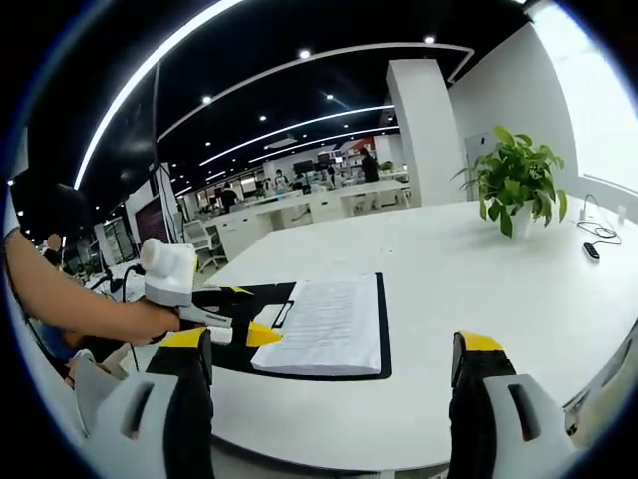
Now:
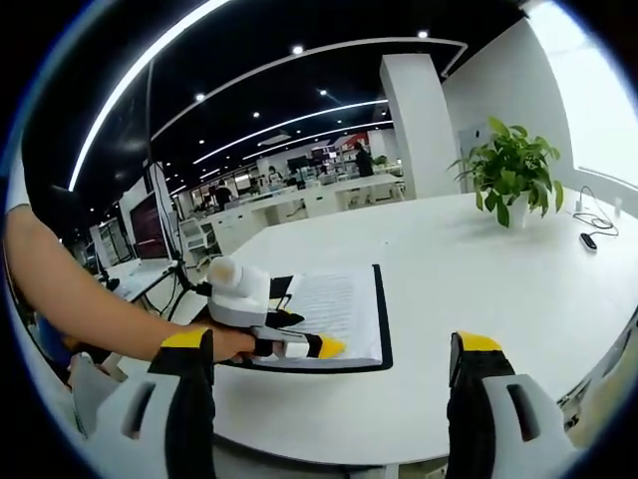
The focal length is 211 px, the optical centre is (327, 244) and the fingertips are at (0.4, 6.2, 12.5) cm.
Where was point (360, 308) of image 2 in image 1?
[361, 317]
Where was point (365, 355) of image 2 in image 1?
[364, 364]
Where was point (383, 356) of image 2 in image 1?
[381, 365]
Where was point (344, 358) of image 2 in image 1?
[343, 366]
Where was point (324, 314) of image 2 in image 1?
[325, 322]
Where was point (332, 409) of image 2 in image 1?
[330, 415]
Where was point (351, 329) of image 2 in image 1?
[351, 337]
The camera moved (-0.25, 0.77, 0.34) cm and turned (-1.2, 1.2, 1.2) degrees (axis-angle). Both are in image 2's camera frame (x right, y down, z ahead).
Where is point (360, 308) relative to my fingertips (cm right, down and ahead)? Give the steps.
Same point in image 1: (361, 317)
Lens distortion: small
Without the rotation = (361, 317) rotated by (1.2, -1.2, -1.2) degrees = (358, 311)
Shift in y = 311 − 308 = 3 px, too small to triangulate
Estimated depth ≈ 37.1 cm
Right of the camera ≈ 6.0 cm
Down from the camera ≈ 11.7 cm
From the fingertips = (right, down, depth) − fingertips = (6.0, 11.7, 37.1) − (0.4, 6.2, 12.5) = (5.6, 5.5, 24.6) cm
Between the fingers? no
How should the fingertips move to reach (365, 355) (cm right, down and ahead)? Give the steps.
Same point in image 1: (364, 364)
Lens distortion: too large to triangulate
Estimated depth ≈ 26.6 cm
Right of the camera ≈ 5.4 cm
Down from the camera ≈ 15.7 cm
From the fingertips = (right, down, depth) − fingertips = (5.4, 15.7, 26.6) − (0.4, 6.2, 12.5) = (5.0, 9.5, 14.1) cm
Between the fingers? no
